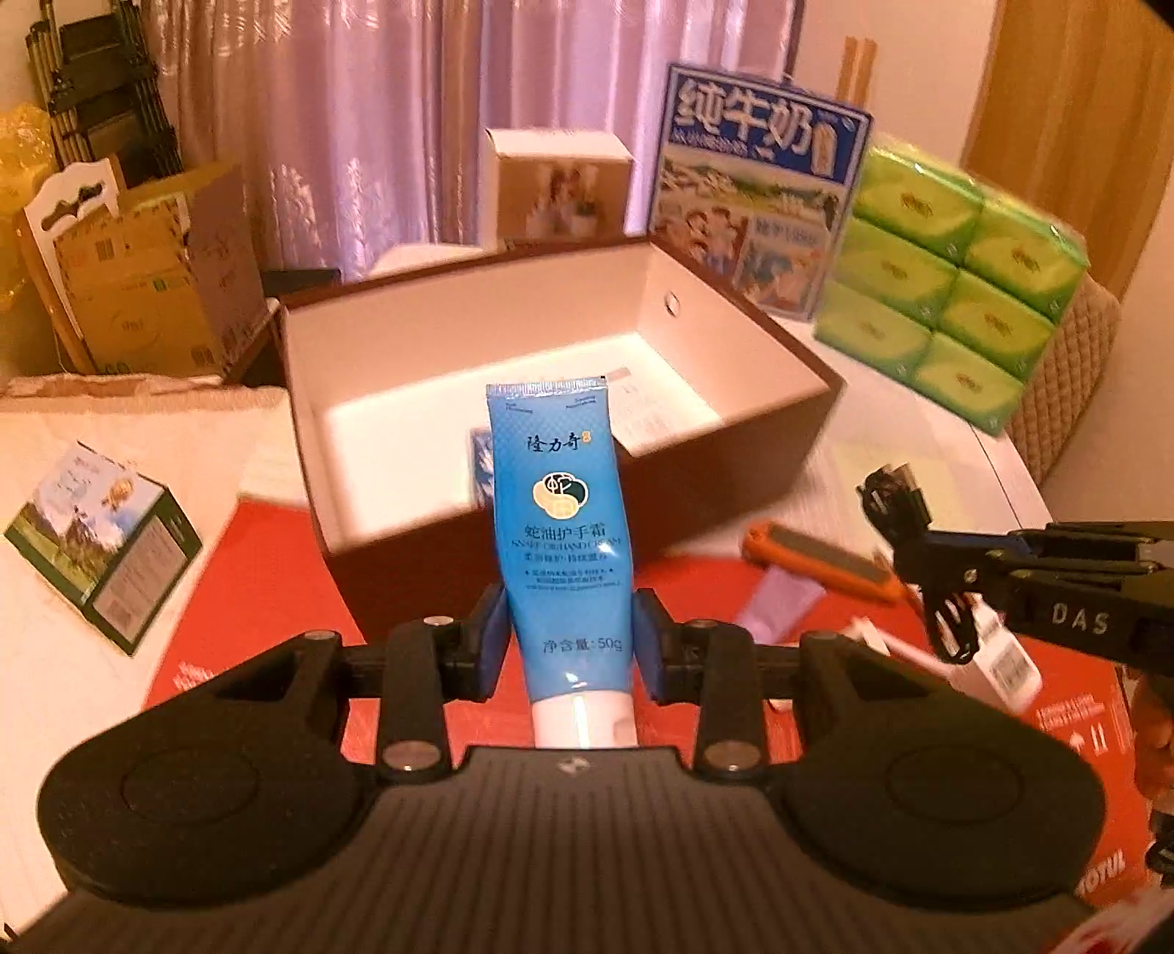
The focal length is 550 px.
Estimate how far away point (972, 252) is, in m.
0.414
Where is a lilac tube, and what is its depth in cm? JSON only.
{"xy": [778, 610], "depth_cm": 33.0}
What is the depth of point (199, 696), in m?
0.063
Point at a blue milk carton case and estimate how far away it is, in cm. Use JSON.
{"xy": [763, 184], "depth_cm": 51.8}
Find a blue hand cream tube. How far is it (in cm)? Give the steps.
Pixel: (561, 514)
Endpoints: (500, 570), (630, 559)
Size in the image = sqrt((630 - 500)^2 + (570 - 559)^2) = 130 px
True size: about 3.7 cm
Distance from the camera = focal length * true size / size in the image = 550 * 3.7 / 130 = 15.7 cm
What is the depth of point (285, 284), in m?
1.445
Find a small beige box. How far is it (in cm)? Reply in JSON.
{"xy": [558, 184], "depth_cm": 46.8}
